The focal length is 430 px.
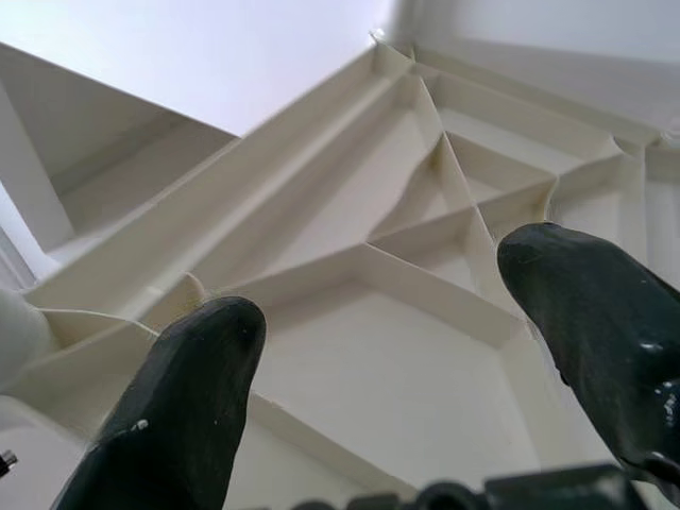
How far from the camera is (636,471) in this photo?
0.063 meters

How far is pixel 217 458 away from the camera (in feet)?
0.242

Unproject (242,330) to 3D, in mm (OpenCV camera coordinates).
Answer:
(-20, 17, 89)

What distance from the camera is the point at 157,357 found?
0.072 m

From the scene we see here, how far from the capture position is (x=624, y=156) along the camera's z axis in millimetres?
395

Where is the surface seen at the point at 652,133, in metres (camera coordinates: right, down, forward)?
(0.277, -0.103, 0.380)

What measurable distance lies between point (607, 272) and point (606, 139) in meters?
0.401

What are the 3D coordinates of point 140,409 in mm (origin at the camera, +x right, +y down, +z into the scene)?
(-29, 23, 61)

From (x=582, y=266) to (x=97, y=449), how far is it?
81 millimetres

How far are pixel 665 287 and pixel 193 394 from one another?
7.6 cm

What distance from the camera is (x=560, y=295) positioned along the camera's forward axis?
0.077 m

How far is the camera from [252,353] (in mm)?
92

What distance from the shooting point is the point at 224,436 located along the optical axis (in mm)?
77

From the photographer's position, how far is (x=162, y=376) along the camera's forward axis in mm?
65

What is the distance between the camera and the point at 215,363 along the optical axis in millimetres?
76
